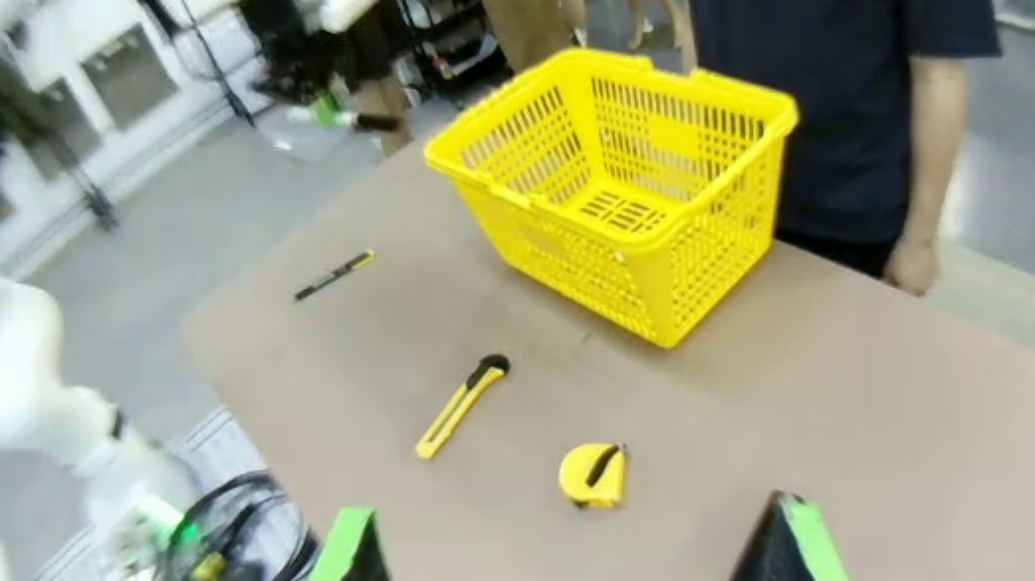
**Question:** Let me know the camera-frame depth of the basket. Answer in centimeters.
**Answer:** 96.0 centimeters.

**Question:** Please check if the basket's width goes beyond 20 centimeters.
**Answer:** Yes.

